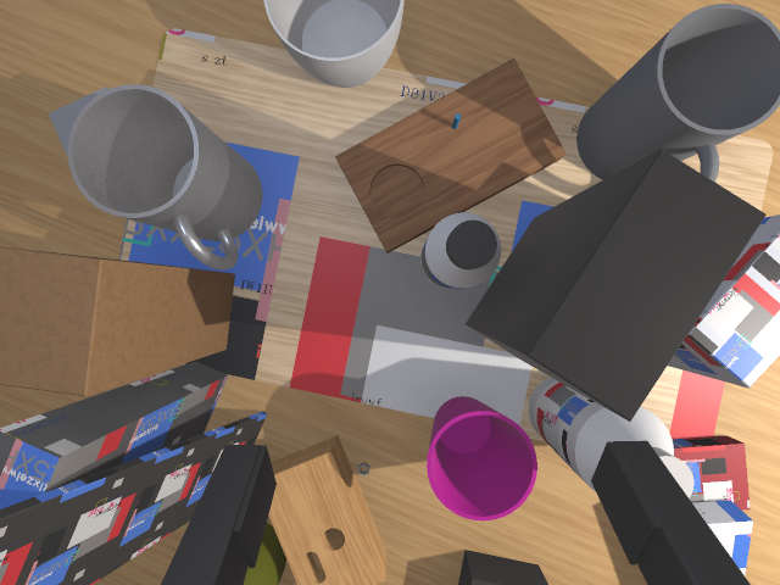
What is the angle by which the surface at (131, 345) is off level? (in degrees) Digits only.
90
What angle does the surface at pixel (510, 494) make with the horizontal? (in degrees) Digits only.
82
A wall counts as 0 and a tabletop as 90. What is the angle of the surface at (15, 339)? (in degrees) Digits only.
90
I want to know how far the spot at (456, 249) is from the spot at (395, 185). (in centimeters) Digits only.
12.7
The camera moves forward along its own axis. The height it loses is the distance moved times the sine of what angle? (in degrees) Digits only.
89
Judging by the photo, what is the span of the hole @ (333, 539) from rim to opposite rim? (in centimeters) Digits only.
1.8
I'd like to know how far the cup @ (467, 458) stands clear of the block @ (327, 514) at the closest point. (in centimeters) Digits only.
7.6
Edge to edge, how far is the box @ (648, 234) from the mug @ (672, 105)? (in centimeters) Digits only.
4.4
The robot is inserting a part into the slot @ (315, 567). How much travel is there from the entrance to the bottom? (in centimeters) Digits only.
1.6
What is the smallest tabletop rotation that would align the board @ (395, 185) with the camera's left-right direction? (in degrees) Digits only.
28
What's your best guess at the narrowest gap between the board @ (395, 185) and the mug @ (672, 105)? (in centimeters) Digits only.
1.8
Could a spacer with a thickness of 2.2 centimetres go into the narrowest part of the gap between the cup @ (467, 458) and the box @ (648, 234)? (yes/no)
Yes.
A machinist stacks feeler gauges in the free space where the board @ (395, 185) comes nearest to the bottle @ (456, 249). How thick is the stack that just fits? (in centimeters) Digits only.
0.5
